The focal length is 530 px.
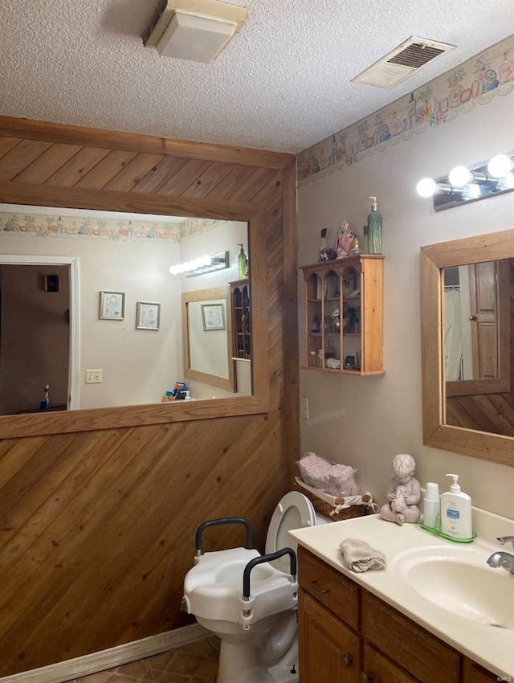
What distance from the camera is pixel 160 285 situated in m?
2.67

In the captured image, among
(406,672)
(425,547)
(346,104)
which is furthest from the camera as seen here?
(346,104)

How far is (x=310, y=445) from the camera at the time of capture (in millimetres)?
2857

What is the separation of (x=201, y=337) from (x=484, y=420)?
4.69ft

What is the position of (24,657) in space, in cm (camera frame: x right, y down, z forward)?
(-105, 142, 239)

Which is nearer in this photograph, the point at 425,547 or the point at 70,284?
the point at 425,547

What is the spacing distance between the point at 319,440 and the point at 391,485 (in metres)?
0.60

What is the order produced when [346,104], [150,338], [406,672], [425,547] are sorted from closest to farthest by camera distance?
1. [406,672]
2. [425,547]
3. [346,104]
4. [150,338]

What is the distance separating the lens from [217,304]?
2775 millimetres

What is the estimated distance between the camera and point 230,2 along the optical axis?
1.51 m

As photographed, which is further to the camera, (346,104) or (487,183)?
(346,104)

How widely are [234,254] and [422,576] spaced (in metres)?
1.76

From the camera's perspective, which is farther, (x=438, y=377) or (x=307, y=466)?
(x=307, y=466)

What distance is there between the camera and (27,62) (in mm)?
1822

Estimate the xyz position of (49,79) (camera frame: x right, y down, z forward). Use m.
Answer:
(-0.76, -0.96, 1.95)

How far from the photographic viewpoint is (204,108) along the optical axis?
225 centimetres

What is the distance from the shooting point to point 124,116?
2.32m

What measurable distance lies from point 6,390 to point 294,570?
4.82ft

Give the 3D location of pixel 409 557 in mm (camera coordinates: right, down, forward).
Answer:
(497, 701, 1729)

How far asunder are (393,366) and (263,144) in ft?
4.33

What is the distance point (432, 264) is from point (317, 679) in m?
1.53

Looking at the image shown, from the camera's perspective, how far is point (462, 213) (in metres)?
1.90

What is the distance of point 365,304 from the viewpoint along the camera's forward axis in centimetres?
225
